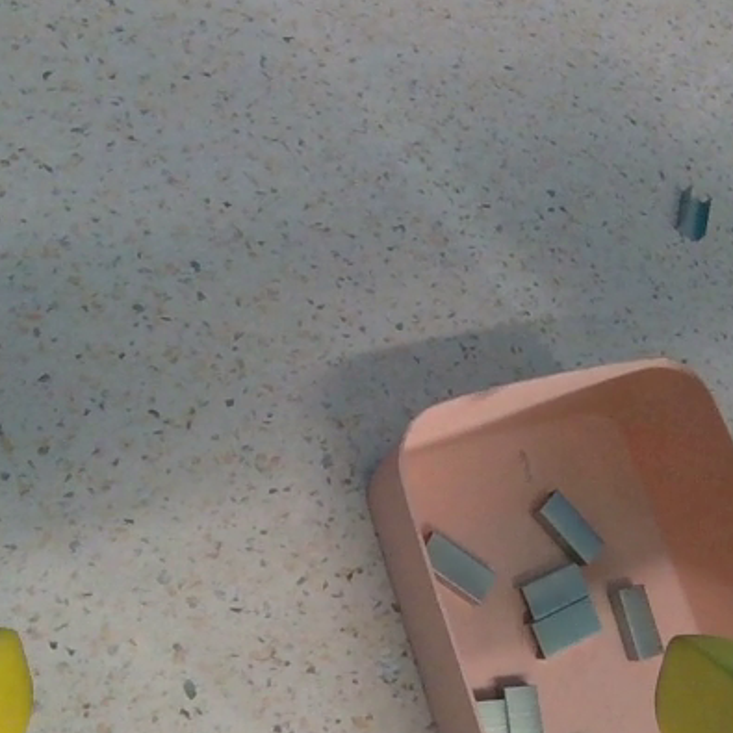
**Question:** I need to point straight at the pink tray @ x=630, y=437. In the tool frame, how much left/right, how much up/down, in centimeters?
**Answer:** right by 11.6cm / down by 7.0cm

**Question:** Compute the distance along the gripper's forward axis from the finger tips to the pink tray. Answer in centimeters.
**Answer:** 18.9cm

